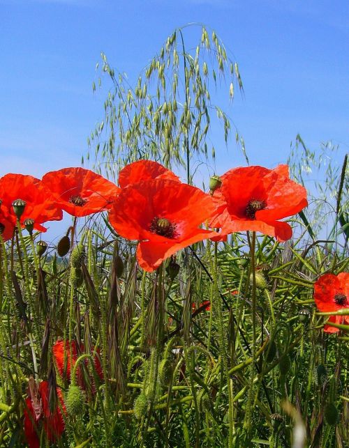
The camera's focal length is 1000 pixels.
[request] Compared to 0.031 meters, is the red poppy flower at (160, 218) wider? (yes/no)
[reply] yes
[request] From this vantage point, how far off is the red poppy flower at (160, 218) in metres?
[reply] 0.708
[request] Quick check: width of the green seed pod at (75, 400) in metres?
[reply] 0.013
